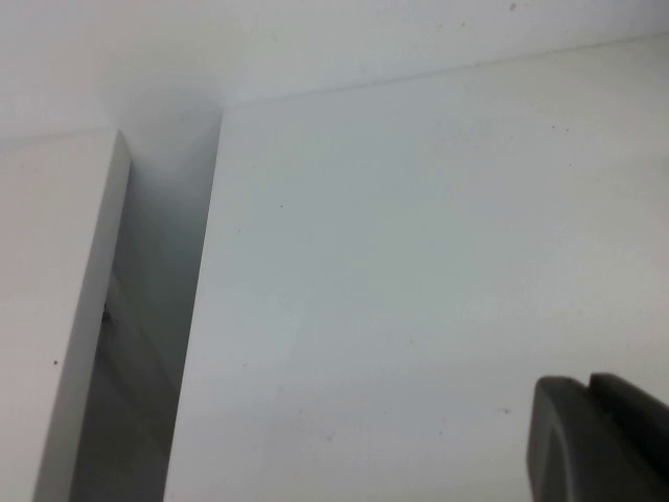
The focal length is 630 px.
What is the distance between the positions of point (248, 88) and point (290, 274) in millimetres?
194

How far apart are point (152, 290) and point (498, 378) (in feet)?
1.417

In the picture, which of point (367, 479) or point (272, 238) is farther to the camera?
point (272, 238)

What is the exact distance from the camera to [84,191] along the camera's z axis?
0.485 meters

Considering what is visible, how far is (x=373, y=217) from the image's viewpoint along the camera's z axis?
1.351ft

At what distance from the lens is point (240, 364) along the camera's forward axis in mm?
335

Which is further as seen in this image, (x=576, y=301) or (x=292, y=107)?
(x=292, y=107)

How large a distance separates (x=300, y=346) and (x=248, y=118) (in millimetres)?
263

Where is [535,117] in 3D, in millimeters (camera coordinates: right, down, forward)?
(152, -105, 471)

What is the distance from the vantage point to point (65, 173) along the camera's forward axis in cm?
50.7

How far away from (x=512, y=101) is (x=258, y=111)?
0.208m

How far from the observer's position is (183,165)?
0.552 metres

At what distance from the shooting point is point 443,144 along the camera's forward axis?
0.463 m

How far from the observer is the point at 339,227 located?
0.409 metres

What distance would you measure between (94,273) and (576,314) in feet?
0.967

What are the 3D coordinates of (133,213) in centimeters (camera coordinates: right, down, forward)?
(-18.1, -4.2, 58.2)

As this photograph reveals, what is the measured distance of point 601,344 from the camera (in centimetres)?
31.0

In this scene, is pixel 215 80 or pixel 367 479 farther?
pixel 215 80

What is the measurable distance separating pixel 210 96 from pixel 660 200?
1.092 ft

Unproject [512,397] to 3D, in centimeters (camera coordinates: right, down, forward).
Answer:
(8.4, 6.4, 29.4)

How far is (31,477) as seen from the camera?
29.9cm
